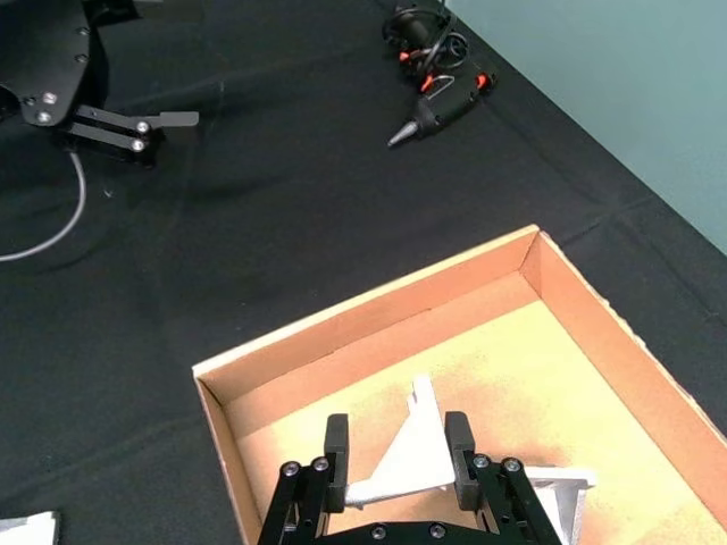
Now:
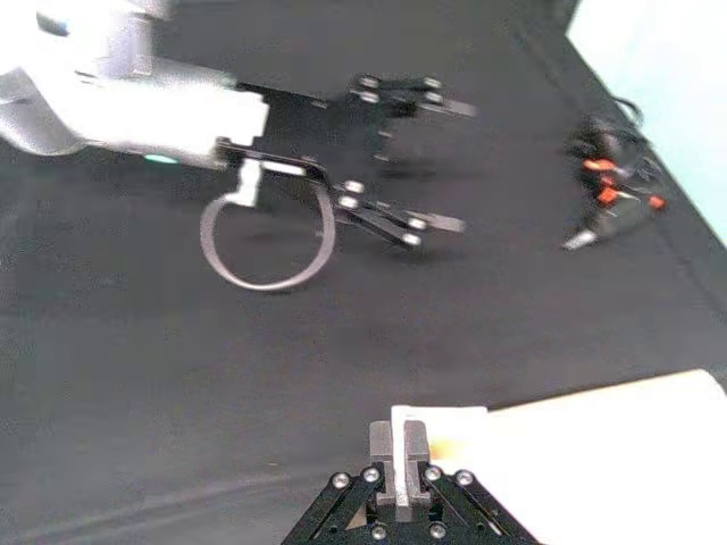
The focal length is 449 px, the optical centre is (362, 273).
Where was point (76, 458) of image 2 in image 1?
out of view
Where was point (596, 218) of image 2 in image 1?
[417, 107]
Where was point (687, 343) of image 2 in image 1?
[534, 210]
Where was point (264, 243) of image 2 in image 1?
[39, 217]
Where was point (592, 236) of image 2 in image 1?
[413, 126]
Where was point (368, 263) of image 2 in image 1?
[167, 211]
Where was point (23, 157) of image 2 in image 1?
out of view
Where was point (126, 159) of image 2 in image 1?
out of view
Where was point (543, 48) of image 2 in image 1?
out of view
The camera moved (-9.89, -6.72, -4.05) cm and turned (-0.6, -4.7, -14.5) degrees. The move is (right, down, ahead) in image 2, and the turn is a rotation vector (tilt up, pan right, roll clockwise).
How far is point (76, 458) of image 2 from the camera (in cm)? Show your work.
Match in image 1: out of view, so can't triangulate
Depth ≈ 26.4 cm
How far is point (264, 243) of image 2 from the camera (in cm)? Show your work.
Match in image 1: (39, 217)
Lens distortion: small
Without the rotation = (39, 217) rotated by (0.6, 4.7, 14.5) degrees = (114, 144)
Parallax in x = 114 − 264 = -150 px
Pixels from centre = 114 − 362 = -248 px
Depth = (focal length × move right − pixels from centre × move ahead) ÷ parallax = (449 × (-9.89) − (-248) × (-4.05)) ÷ (-150) = (-4440.61 − 1004.4) ÷ (-150) = -5445.01 ÷ (-150) = 36.3 cm
